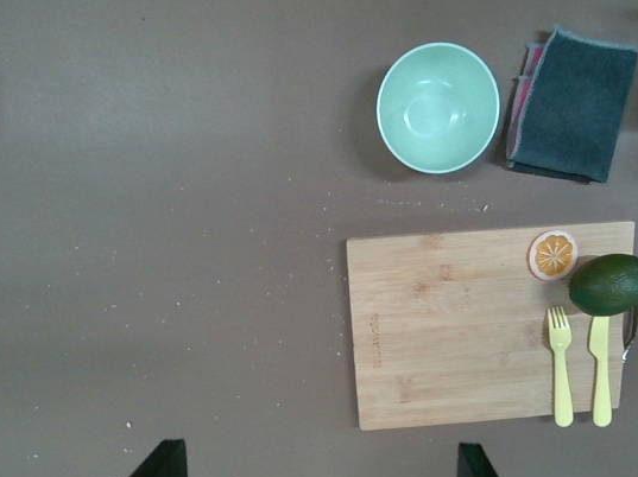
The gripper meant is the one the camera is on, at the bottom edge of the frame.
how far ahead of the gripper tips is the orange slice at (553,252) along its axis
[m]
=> 0.358
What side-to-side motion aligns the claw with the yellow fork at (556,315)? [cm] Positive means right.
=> +24.6
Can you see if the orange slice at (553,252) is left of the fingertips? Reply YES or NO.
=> NO
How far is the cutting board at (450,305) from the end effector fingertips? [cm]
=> 38.6
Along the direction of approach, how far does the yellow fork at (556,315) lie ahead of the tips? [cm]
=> 36.7
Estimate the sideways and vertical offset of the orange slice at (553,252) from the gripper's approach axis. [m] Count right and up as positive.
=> [+0.234, +0.057]
